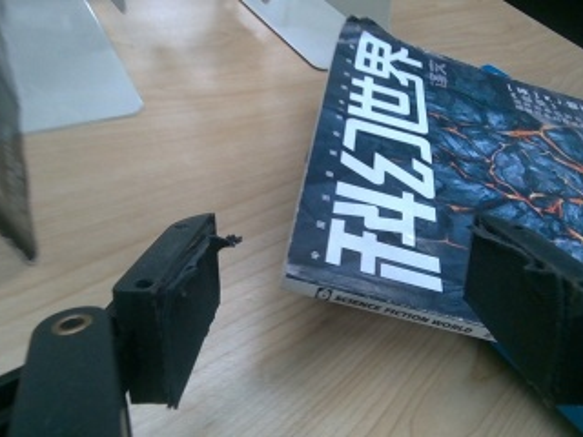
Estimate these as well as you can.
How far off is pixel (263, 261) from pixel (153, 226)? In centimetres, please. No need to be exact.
5
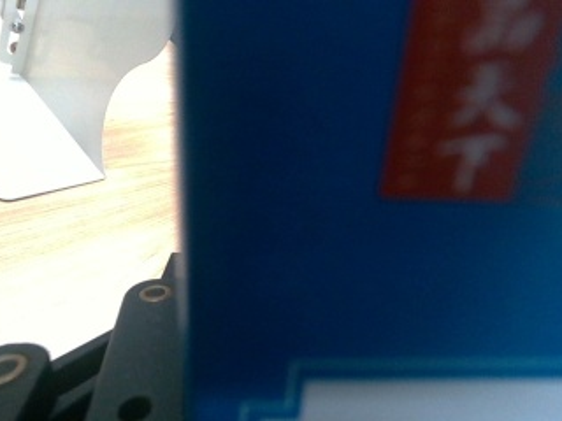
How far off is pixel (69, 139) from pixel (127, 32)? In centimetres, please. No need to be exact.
11
